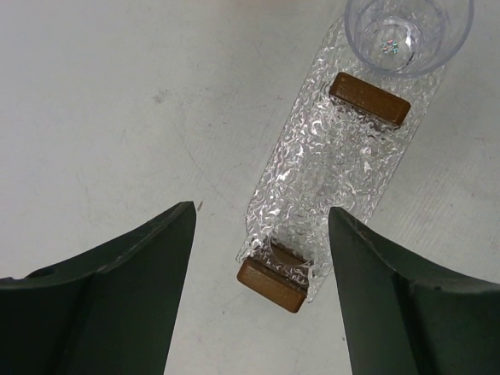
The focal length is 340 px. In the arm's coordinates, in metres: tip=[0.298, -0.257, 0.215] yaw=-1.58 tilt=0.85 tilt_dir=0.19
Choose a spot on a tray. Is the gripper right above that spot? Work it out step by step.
Tray: pixel (341, 161)
Going straight down, the gripper lands at: (311, 179)
Offset right in the picture ≈ 0.030 m
Offset up in the picture ≈ 0.018 m
Picture right, in the arm's axes = (cos(yaw), sin(yaw)) = (cos(-1.58), sin(-1.58)) = (-0.009, -1.000)
Picture up, in the arm's axes = (-sin(yaw), cos(yaw)) = (1.000, -0.009)
Move = offset right × picture right + offset up × picture up = 0.030 × (-0.009, -1.000) + 0.018 × (1.000, -0.009) = (0.018, -0.030) m
Target = tip + move = (0.298, -0.257) + (0.018, -0.030) = (0.316, -0.287) m
Distance to move = √(0.018² + (-0.030)²) = 0.035 m
Lined up (within 0.02 m)? 0.035 ≥ 0.02, so no
